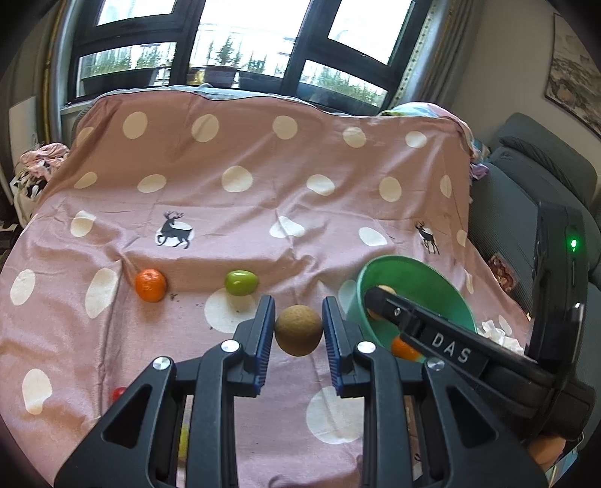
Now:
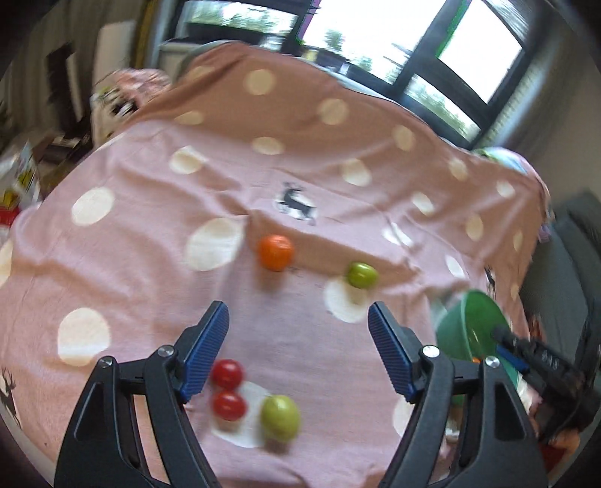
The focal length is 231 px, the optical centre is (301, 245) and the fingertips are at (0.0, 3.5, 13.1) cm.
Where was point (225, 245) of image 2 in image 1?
[106, 291]
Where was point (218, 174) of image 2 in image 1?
[104, 228]
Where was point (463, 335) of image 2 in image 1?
[363, 317]
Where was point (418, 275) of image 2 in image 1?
[309, 263]
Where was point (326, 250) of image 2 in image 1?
[199, 269]
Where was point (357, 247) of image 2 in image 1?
[231, 255]
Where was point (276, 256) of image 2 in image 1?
[148, 289]
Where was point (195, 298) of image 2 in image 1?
[93, 342]
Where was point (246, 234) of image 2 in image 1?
[123, 276]
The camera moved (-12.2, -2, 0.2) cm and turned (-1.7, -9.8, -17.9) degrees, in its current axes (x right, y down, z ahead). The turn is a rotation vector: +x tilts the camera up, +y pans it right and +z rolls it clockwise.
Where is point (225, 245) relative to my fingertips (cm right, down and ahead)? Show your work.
Match in image 1: (106, 291)
Lens distortion: too large to triangulate
Estimated depth: about 23.9 cm
Right of the camera: about -8.1 cm
Down from the camera: about -0.1 cm
Offset = (right, down, depth) - fingertips = (-8.1, -0.1, 23.9) - (0.0, 3.5, 13.1) = (-8.1, -3.6, 10.8) cm
Would closing now pinch that exact spot? no
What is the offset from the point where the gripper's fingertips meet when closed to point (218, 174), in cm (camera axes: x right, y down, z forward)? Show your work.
Match in image 1: (104, 228)
Lens distortion: too large to triangulate
Estimated depth: about 32.2 cm
Right of the camera: about -12.5 cm
Down from the camera: about -10.7 cm
Offset = (right, down, depth) - fingertips = (-12.5, -10.7, 32.2) - (0.0, 3.5, 13.1) = (-12.5, -14.2, 19.1) cm
Would closing now pinch that exact spot? no
